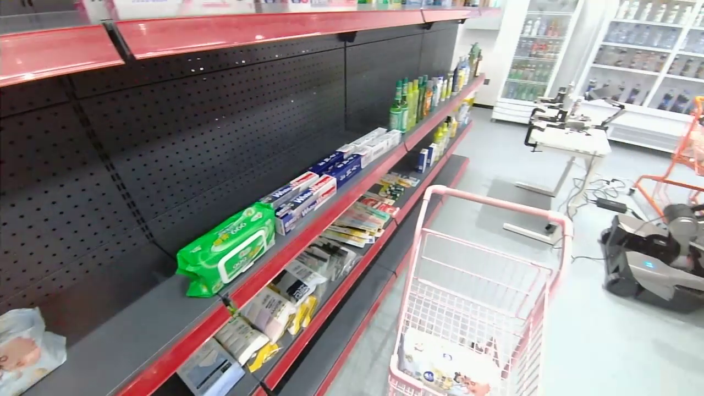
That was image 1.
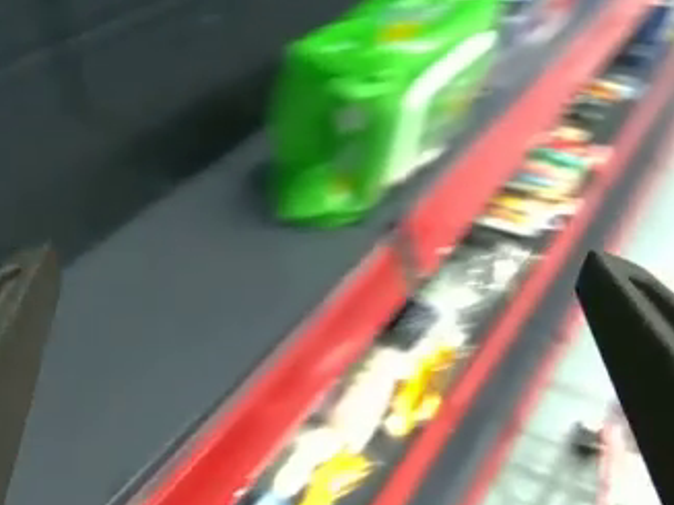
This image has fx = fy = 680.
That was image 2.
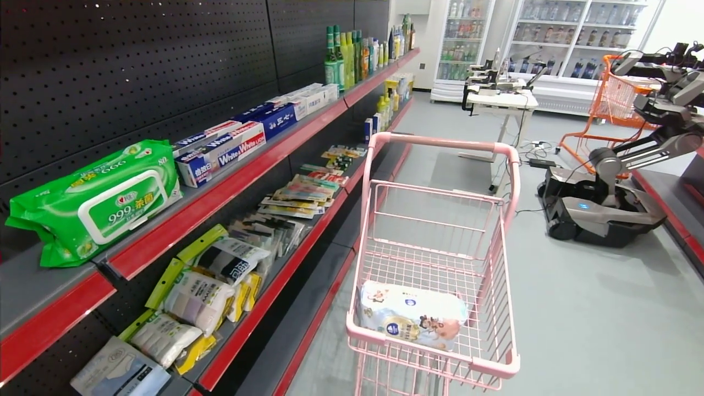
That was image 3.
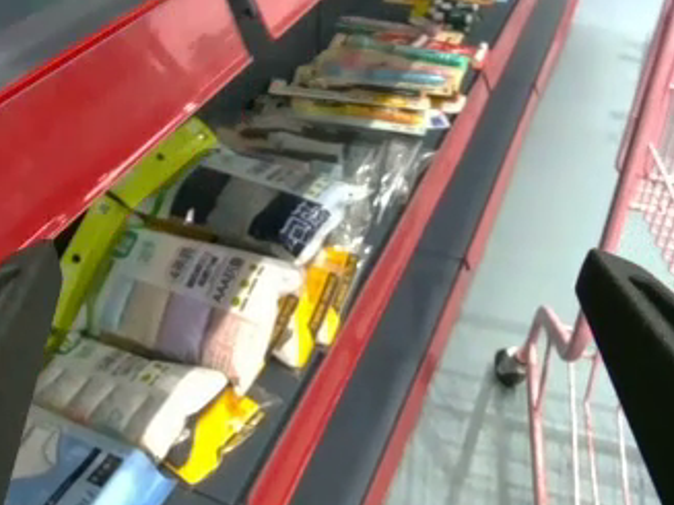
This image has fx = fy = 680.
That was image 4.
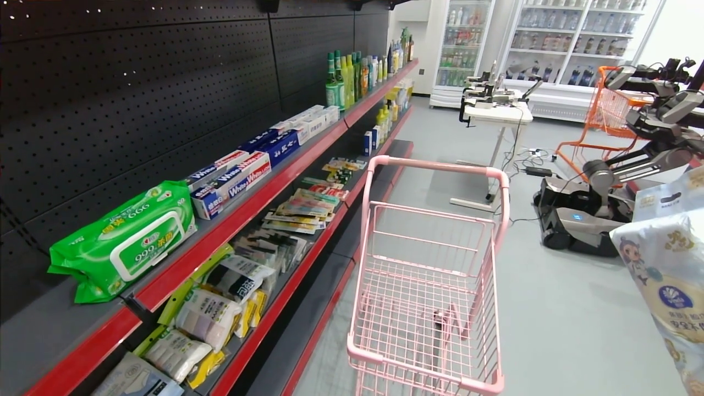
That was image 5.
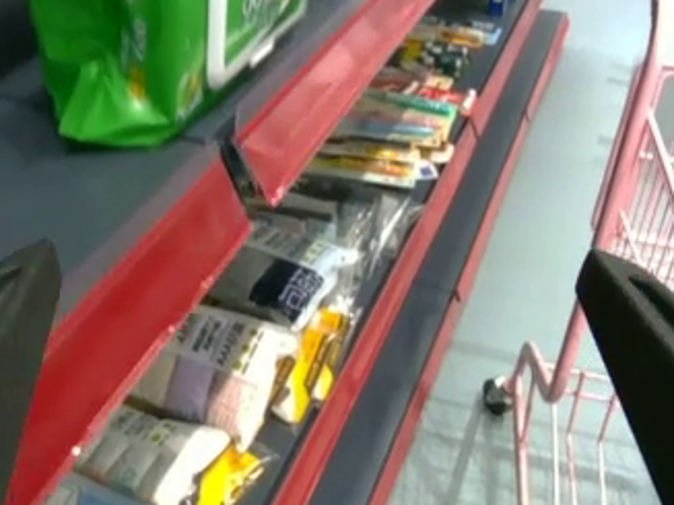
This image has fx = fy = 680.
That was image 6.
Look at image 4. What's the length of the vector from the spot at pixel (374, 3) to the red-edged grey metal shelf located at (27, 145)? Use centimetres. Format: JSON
{"estimate_cm": 128.5}

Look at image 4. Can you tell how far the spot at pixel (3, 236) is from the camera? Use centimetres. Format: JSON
{"estimate_cm": 17.4}

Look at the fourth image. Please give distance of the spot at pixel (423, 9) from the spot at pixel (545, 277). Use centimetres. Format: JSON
{"estimate_cm": 61.8}

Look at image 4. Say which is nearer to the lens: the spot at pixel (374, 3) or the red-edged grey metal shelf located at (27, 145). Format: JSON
{"estimate": "red-edged grey metal shelf located at (27, 145)"}

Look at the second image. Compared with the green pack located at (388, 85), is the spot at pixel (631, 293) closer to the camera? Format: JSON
{"estimate": true}

